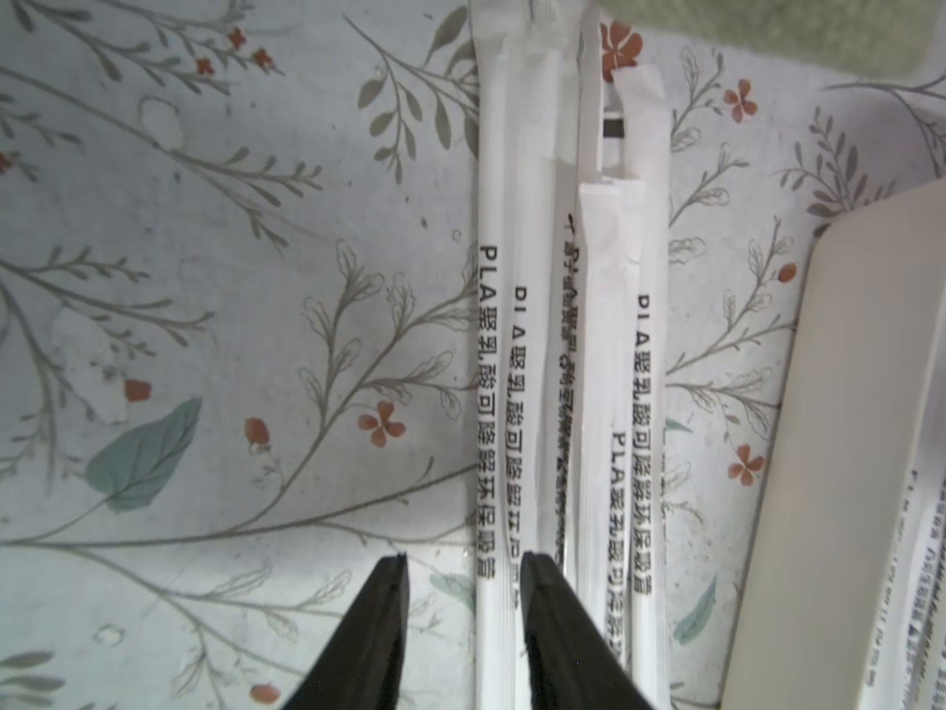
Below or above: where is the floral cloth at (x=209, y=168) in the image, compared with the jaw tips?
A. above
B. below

A

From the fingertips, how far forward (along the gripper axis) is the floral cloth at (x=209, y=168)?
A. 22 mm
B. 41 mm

B

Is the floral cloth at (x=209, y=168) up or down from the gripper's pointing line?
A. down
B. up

B

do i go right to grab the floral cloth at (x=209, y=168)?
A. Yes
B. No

B

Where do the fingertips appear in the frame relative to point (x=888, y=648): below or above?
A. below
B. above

B

